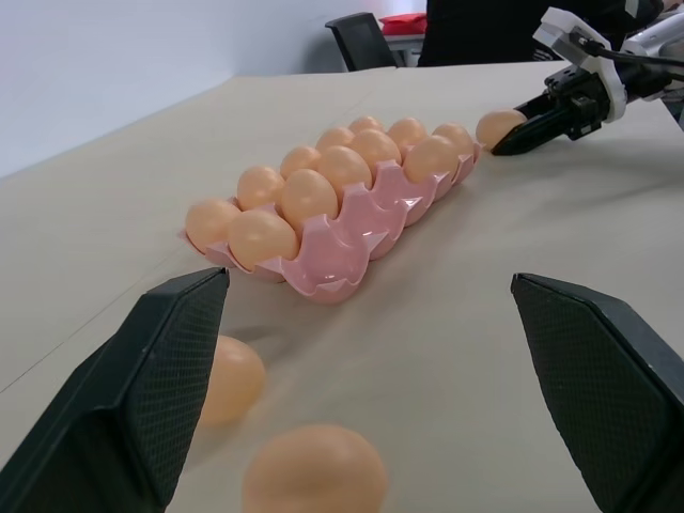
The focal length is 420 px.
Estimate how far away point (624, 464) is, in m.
0.064
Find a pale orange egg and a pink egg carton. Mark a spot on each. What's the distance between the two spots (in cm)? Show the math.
Pale orange egg: at (210, 218), depth: about 26.7 cm
Pink egg carton: at (326, 273), depth: about 24.2 cm
Gap in the image plane: about 8.2 cm
Depth gap = 26.7 - 24.2 = 2.5 cm
Distance = sqrt(gap in the image plane^2 + depth gap^2) = sqrt(8.2^2 + 2.5^2) = 8.6 cm
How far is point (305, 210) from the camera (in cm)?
26.0
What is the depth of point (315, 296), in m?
0.241
